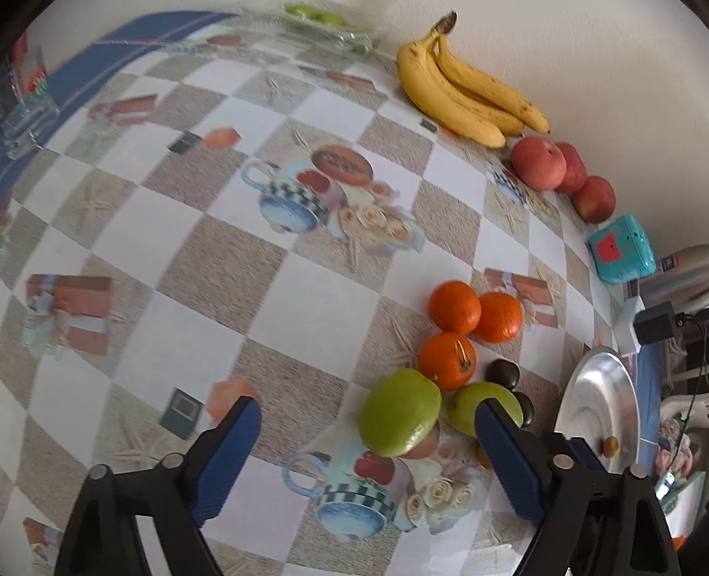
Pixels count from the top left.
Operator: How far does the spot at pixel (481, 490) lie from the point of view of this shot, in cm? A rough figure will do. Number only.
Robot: 16
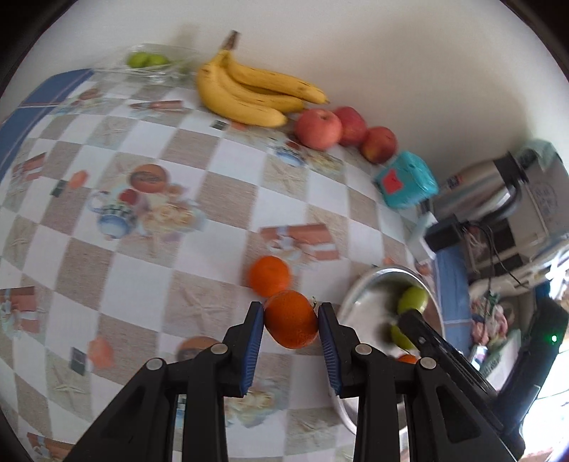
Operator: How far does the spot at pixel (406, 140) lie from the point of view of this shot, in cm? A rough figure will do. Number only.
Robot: 41
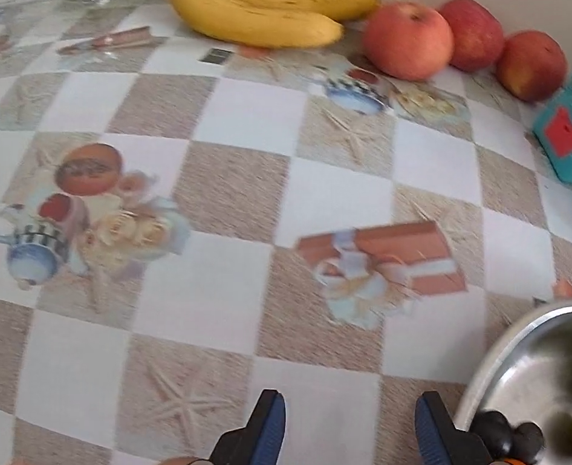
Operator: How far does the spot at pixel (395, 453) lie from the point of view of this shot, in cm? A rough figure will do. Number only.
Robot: 16
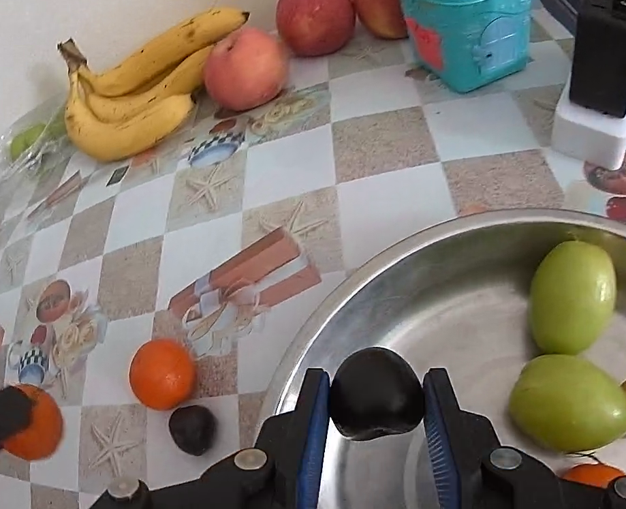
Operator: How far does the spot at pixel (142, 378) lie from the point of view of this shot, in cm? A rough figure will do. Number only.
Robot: 20
